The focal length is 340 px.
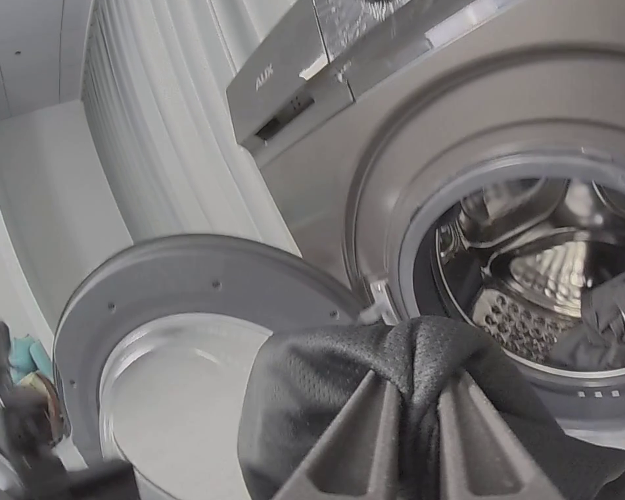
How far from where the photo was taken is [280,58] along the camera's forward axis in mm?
331

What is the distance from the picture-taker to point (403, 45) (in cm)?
22.1

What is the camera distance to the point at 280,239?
1.485 metres

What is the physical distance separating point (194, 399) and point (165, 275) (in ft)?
0.491

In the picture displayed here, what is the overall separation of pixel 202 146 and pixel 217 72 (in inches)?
16.72

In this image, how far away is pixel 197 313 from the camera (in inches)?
15.26

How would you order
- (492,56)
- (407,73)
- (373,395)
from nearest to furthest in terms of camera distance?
(373,395)
(492,56)
(407,73)

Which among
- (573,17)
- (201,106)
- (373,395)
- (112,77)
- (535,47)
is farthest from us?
(112,77)

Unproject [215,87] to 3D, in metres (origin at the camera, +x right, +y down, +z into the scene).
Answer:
(-0.432, -0.652, 1.350)

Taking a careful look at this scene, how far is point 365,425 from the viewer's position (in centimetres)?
7.4

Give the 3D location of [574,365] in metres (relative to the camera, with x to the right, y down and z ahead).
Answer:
(0.352, 0.182, 0.386)

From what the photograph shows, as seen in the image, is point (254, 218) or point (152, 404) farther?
point (254, 218)

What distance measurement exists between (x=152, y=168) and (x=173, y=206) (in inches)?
13.59

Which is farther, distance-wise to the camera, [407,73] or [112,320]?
[112,320]

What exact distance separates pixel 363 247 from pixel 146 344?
0.897 feet

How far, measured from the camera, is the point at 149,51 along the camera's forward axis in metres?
1.752

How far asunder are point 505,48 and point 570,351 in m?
0.442

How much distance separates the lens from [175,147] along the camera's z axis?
1884 millimetres

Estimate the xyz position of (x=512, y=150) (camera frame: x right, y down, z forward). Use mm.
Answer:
(142, -69, 209)

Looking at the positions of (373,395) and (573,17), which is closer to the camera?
(373,395)

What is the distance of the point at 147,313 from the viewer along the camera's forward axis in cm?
38.8

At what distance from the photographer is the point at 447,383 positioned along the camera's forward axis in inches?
3.13

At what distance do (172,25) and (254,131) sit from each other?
4.994 feet
